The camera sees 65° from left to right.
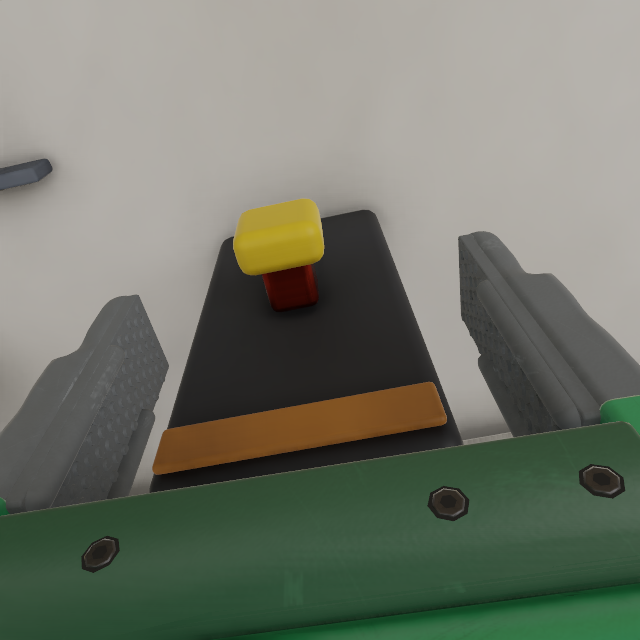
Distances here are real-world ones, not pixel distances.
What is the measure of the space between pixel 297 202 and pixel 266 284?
3.7 centimetres

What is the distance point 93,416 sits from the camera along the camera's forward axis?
0.355ft

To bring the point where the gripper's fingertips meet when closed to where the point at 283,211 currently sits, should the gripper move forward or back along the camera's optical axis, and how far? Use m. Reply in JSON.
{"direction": "forward", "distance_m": 0.054}

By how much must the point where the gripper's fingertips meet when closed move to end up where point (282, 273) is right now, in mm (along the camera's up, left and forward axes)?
(15, 11, 56)

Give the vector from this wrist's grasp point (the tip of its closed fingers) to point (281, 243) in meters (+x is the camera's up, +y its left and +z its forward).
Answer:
(0.025, 0.010, 0.041)

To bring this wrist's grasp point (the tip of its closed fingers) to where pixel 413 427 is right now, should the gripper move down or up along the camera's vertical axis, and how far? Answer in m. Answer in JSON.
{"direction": "down", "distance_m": 0.037}

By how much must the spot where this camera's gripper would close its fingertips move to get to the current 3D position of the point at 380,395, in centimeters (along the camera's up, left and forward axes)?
(-2.9, -2.4, 0.6)

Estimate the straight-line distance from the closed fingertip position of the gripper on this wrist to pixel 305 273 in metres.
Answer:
0.06

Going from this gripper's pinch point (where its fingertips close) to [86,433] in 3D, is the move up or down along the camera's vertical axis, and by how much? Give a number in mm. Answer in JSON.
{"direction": "down", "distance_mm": 28}

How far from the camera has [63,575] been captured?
2.38 inches

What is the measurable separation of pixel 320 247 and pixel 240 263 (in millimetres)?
33

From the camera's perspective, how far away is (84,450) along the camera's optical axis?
106 mm

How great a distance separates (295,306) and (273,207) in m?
0.04

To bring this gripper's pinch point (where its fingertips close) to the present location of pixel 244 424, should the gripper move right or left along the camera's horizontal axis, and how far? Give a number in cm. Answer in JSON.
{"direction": "left", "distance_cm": 1.9}

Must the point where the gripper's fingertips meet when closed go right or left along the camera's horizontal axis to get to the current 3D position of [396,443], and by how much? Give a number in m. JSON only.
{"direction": "right", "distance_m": 0.028}

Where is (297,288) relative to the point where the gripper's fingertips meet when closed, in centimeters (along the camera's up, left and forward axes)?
(0.9, 0.5, 6.0)

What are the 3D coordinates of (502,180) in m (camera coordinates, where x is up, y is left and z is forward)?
(0.085, -0.112, 0.306)

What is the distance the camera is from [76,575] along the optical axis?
0.197 feet

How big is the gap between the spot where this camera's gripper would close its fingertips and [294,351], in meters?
0.05

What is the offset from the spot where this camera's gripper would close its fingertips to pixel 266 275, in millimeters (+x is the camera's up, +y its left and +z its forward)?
(14, 18, 56)
